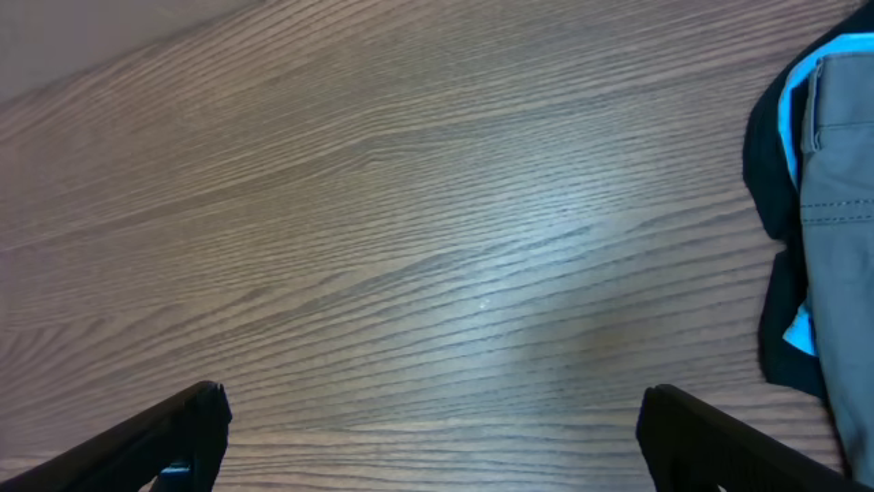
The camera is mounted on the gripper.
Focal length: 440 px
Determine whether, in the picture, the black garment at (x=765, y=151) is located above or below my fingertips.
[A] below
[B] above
B

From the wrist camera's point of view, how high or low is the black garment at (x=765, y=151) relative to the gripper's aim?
up: 11mm

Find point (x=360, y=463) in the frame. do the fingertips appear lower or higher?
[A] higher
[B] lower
A

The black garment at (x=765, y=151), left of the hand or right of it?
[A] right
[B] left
A

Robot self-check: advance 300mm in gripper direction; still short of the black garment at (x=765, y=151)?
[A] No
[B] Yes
A

